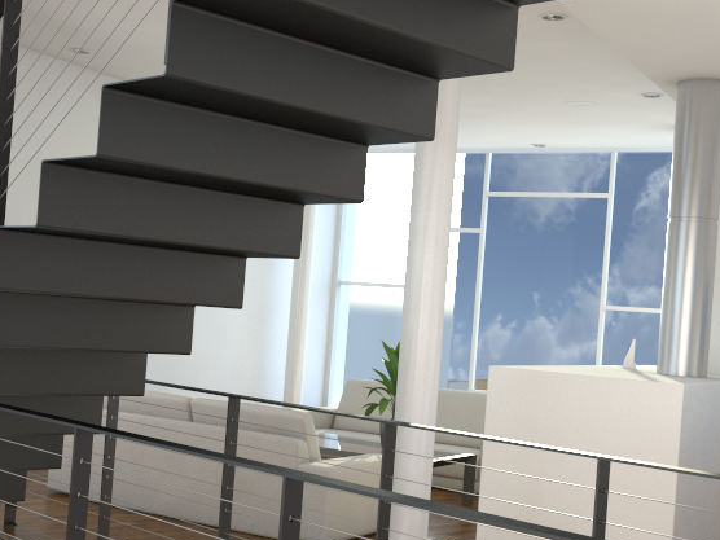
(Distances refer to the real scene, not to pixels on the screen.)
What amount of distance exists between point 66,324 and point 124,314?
218mm

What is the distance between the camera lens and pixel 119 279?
3.30m

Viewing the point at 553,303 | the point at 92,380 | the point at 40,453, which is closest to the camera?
the point at 92,380

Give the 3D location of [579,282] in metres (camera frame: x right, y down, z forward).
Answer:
(1.69, 0.10, 9.08)

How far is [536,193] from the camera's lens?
925 cm

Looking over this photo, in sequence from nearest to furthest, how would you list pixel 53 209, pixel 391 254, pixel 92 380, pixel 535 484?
pixel 53 209, pixel 92 380, pixel 535 484, pixel 391 254

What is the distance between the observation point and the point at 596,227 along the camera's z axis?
9057 mm

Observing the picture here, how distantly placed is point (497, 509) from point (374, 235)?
546 centimetres

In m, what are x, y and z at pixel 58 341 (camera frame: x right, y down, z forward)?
(-0.92, 0.22, 3.43)

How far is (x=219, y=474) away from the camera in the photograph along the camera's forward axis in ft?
16.8

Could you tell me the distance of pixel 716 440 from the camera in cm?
498

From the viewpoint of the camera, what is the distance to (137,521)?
5096mm

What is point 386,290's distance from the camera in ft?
32.2

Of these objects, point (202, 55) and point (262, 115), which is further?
point (262, 115)

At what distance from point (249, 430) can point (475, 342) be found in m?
4.51

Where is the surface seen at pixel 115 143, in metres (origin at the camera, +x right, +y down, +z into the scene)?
(-0.58, -0.30, 2.69)

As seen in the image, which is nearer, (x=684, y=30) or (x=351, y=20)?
(x=351, y=20)

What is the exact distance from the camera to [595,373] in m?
4.74

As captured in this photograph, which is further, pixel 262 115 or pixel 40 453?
pixel 40 453

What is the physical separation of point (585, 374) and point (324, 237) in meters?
5.50

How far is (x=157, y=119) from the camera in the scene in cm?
278

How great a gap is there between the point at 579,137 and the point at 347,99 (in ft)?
19.0

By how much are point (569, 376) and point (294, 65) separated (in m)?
2.18
